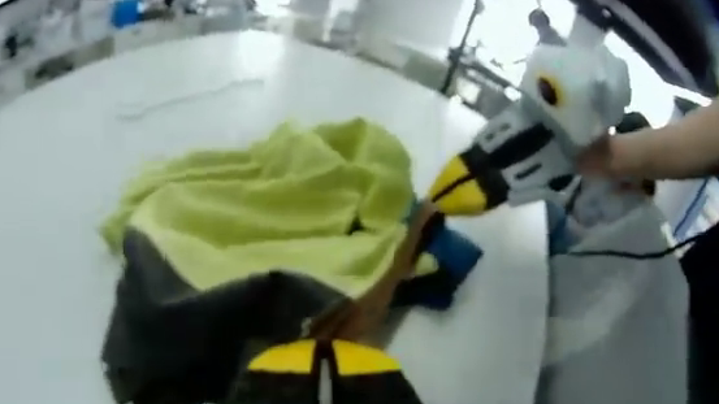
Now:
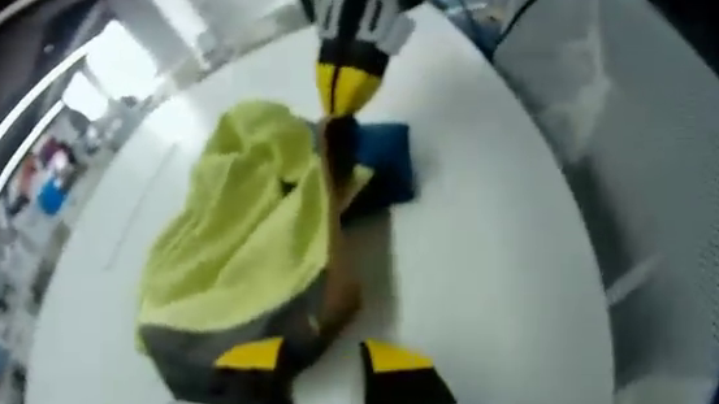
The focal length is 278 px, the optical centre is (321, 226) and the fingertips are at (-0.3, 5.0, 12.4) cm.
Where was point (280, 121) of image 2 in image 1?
[399, 173]
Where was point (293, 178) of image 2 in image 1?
[368, 224]
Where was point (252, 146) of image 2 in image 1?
[361, 168]
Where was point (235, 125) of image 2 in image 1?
[362, 138]
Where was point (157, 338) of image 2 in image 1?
[143, 256]
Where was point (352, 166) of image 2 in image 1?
[422, 252]
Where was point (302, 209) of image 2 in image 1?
[361, 259]
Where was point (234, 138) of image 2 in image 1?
[350, 145]
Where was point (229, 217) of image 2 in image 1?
[288, 203]
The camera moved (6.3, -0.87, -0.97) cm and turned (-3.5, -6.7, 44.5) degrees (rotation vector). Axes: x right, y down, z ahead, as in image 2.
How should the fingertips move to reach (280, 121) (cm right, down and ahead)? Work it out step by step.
In image 1: (399, 173)
Lens distortion: small
Corrected for the turn = (399, 173) rotated by (3.5, 6.7, -44.5) degrees = (364, 101)
Disparity in x = 364 − 280 = 84 px
Pixels from centre = 364 − 321 = 43 px
Depth = (focal length × move right − pixels from centre × move ahead) / disparity = (278 × 6.3 − 43 × (-0.97)) / 84 = (1751.4 − (-41.71)) / 84 = 1793.11 / 84 = 21.3 cm
Right of the camera ≈ -3.3 cm
Down from the camera ≈ -8.5 cm
Offset = (right, down, depth) − fingertips = (-3.3, -8.5, 21.3) − (-0.3, 5.0, 12.4) = (-3.0, -13.5, 8.9) cm
Between the fingers? no
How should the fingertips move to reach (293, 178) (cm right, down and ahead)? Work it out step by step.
In image 1: (368, 224)
Lens distortion: small
Corrected for the turn = (368, 224) rotated by (3.5, 6.7, -44.5) degrees = (378, 163)
Disparity in x = 378 − 293 = 85 px
Pixels from centre = 378 − 321 = 57 px
Depth = (focal length × move right − pixels from centre × move ahead) / disparity = (278 × 6.3 − 57 × (-0.97)) / 85 = (1751.4 − (-55.29)) / 85 = 1806.69 / 85 = 21.3 cm
Right of the camera = (x − centre x) × depth / focal length = (293 − 321) × 21.3 / 278 = -2.1 cm
Down from the camera = (y − centre y) × depth / focal length = (178 − 226) × 21.3 / 278 = -3.7 cm
Offset = (right, down, depth) − fingertips = (-2.1, -3.7, 21.3) − (-0.3, 5.0, 12.4) = (-1.8, -8.7, 8.9) cm
Between the fingers? no
